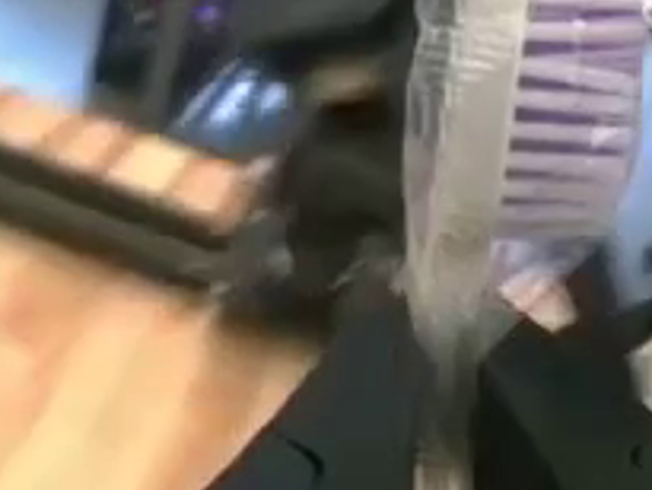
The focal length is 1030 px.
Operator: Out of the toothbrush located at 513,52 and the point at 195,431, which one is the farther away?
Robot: The point at 195,431 is the farther one.
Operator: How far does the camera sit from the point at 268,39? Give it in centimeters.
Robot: Its depth is about 17.6 centimeters.
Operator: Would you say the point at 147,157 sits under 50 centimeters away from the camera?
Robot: No
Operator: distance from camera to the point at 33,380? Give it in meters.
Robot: Maybe 0.617 meters.
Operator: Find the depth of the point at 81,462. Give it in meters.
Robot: 0.576 meters, roughly.
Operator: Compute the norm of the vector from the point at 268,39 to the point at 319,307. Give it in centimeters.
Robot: They're about 55.1 centimeters apart.
